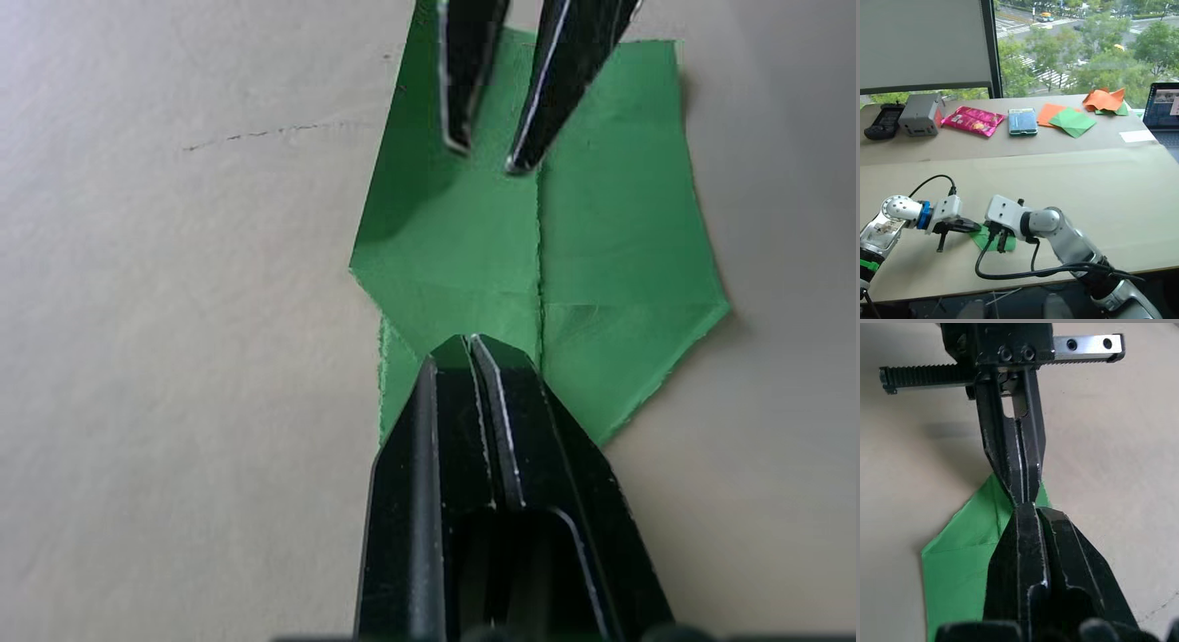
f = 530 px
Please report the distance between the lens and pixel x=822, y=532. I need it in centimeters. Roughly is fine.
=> approx. 9 cm
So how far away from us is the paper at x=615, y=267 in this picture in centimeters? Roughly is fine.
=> approx. 11 cm
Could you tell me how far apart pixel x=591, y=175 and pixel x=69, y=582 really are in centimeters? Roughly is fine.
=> approx. 13 cm
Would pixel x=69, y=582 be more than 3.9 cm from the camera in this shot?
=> yes
